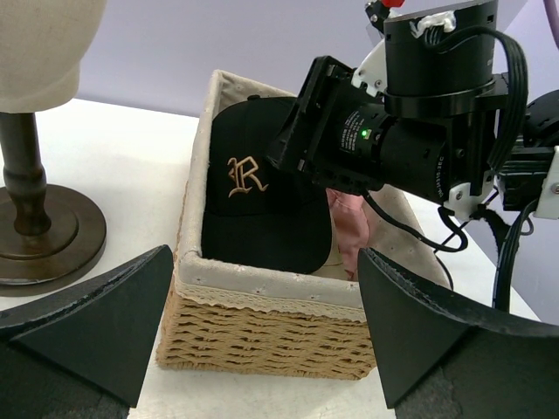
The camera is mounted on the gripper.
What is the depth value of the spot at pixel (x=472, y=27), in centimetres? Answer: 17 cm.
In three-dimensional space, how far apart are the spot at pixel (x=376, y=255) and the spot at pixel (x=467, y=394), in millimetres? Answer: 66 mm.
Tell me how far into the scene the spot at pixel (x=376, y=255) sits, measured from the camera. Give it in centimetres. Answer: 13 cm.
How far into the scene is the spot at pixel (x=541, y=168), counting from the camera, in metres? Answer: 0.18 m.
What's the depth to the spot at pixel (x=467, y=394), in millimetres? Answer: 66 mm.
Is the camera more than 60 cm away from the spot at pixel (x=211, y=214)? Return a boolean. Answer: False
